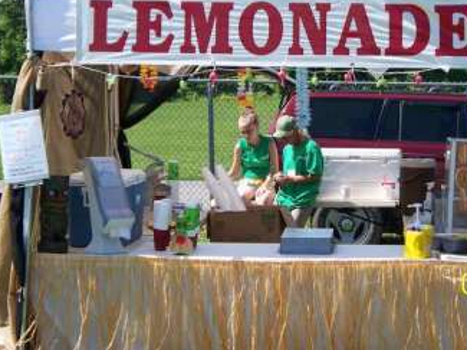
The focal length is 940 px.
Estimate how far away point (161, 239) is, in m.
6.176
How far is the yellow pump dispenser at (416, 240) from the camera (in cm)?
594.5
